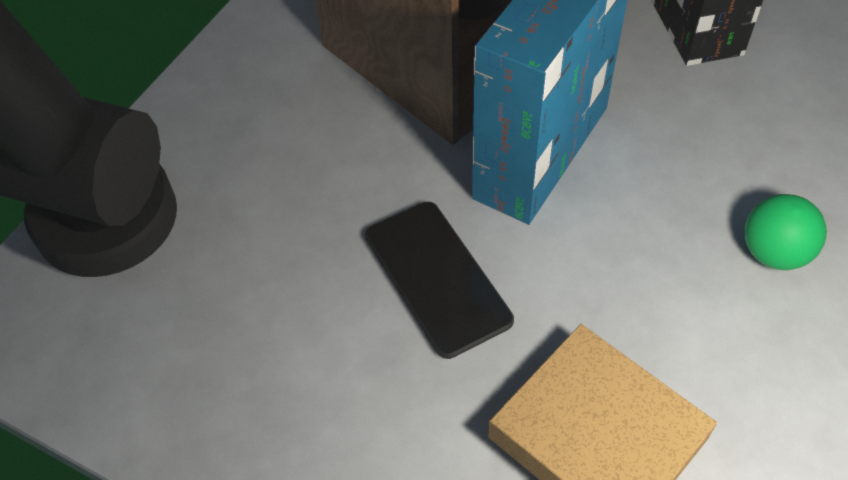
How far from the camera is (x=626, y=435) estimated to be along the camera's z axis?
2.310 feet

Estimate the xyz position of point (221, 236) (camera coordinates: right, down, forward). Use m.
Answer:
(-0.189, -0.003, 0.864)

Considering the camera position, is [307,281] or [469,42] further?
[469,42]

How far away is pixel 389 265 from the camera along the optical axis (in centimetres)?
83.0

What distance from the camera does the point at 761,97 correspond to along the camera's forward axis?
94.2 centimetres

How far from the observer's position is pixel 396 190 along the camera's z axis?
889 millimetres

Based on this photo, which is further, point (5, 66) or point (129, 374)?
point (129, 374)

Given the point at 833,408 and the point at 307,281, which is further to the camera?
the point at 307,281

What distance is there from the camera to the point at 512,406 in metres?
0.72

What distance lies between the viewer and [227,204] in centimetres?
88.6

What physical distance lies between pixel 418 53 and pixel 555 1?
0.534ft

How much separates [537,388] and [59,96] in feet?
1.41

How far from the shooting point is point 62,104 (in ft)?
2.32

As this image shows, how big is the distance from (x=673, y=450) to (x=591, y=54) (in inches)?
13.20

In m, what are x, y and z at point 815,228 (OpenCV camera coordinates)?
(0.329, -0.010, 0.776)

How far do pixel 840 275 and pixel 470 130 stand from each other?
0.37m

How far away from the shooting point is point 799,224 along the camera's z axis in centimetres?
77.4
